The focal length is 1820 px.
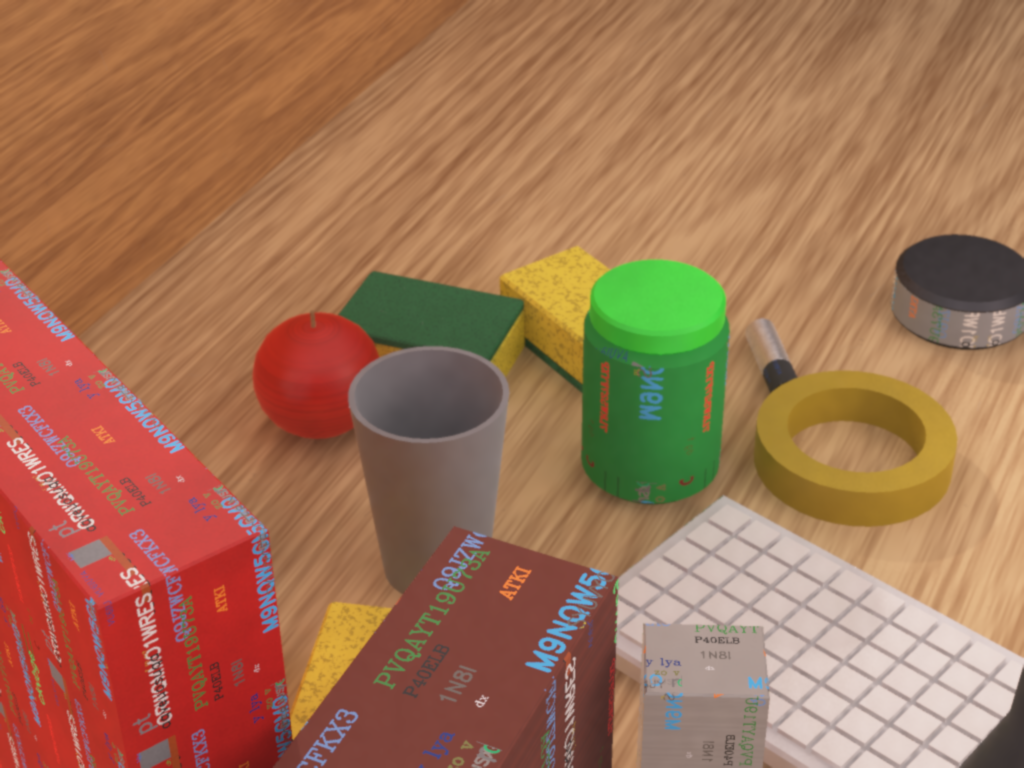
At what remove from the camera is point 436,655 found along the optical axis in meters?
0.605

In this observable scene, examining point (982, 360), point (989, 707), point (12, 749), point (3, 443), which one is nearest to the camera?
point (3, 443)

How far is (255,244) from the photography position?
121.2 cm

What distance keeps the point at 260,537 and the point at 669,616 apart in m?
0.396

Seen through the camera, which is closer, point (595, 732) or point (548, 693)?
point (548, 693)

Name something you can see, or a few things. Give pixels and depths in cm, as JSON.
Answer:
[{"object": "battery", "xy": [769, 353], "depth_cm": 107.7}]

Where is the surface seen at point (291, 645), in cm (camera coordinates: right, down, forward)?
(-11.0, 13.1, 91.0)

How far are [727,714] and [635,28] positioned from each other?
92.9 centimetres

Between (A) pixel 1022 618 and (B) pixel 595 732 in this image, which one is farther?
(A) pixel 1022 618

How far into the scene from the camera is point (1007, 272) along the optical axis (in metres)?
1.113

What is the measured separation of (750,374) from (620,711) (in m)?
0.286

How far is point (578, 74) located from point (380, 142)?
0.180 meters

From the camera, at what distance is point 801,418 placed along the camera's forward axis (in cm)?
103.9

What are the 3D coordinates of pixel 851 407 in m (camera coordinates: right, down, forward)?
(0.195, 0.013, 1.046)

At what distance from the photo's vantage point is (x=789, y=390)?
1037 mm

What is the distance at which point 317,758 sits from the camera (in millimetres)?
570

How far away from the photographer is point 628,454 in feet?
3.181

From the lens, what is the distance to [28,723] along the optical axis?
0.649 metres
